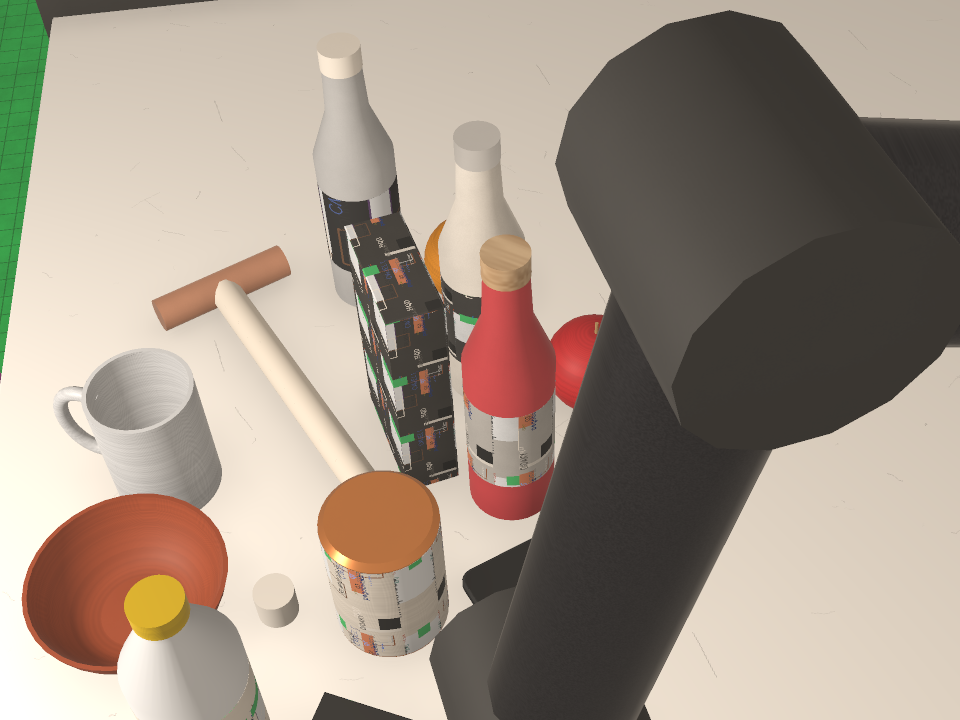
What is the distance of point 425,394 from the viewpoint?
842 mm

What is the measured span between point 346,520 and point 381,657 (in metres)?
0.115

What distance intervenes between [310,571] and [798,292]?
1.879 ft

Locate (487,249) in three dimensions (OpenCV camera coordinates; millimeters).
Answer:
(4, -64, 742)

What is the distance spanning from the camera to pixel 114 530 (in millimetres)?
871

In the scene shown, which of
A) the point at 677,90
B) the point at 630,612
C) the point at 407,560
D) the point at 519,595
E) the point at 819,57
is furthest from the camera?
the point at 819,57

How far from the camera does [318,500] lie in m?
0.912

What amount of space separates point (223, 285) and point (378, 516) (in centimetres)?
32.7

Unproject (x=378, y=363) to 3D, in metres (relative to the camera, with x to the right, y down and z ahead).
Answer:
(-0.069, 0.002, 0.867)

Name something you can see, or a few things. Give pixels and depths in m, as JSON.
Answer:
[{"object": "bottle", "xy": [350, 154], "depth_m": 0.920}]

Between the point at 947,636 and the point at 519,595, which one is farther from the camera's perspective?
the point at 947,636

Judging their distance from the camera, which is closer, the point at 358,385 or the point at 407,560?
the point at 407,560

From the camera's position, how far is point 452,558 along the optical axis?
0.877m

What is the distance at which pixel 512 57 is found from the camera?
1.246m

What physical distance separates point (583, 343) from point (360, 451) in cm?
17.6

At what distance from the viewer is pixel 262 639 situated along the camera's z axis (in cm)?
84.1

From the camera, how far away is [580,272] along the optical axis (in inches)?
41.40

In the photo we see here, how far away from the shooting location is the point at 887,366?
40.6 cm
